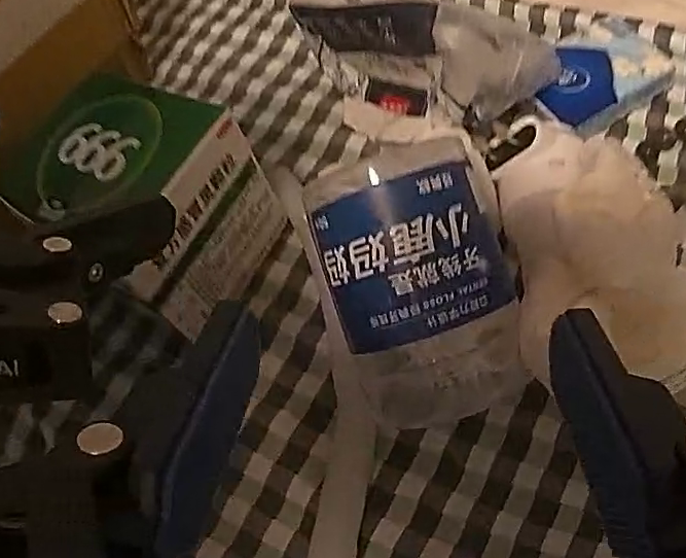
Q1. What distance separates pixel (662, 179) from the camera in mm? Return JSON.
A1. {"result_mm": 261}

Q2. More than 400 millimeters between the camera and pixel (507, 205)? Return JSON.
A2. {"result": false}

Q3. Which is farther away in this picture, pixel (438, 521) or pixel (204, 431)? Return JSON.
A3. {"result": "pixel (438, 521)"}

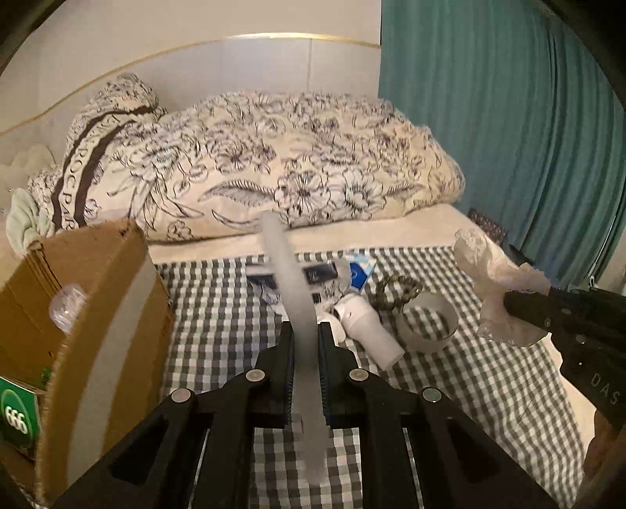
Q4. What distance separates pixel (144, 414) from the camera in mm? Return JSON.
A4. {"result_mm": 152}

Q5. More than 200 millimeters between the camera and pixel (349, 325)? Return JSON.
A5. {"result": true}

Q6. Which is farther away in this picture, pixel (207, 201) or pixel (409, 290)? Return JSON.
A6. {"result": "pixel (207, 201)"}

